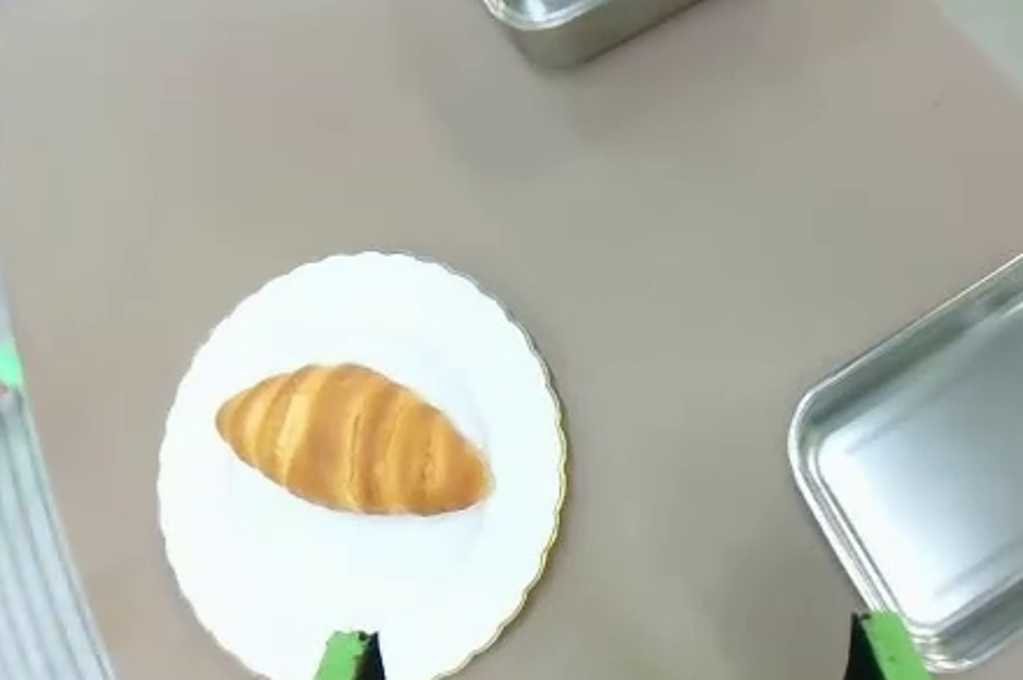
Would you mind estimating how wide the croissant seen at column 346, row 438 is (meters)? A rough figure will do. 0.07 meters.
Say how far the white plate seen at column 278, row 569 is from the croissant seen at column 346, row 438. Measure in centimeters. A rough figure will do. 9 centimeters.
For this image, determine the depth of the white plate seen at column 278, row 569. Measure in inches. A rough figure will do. 16 inches.
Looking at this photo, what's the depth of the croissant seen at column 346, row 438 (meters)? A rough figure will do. 0.37 meters.
